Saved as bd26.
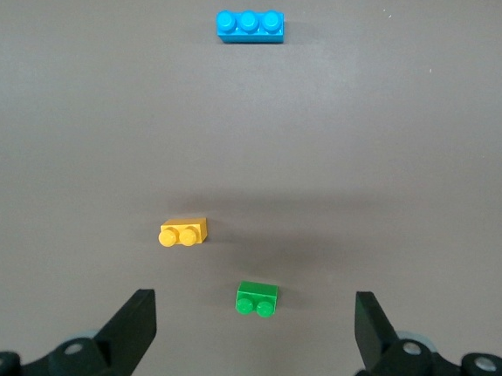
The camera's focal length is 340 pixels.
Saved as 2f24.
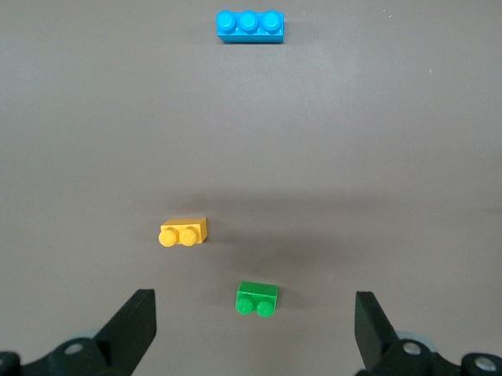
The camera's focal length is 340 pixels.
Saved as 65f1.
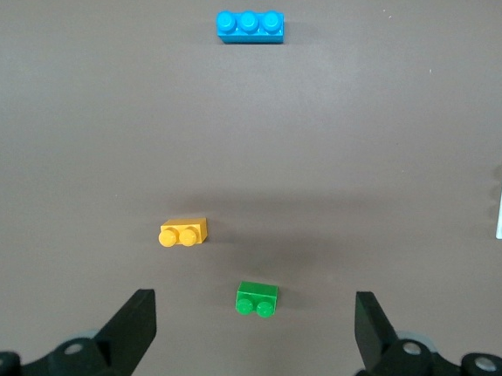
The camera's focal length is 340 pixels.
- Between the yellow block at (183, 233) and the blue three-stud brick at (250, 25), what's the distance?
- 12.3 in.
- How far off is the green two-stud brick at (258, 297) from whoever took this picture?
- 20.8 in.
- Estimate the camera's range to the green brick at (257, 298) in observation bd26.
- 20.8 in.
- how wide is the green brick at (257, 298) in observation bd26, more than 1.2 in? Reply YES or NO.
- YES.
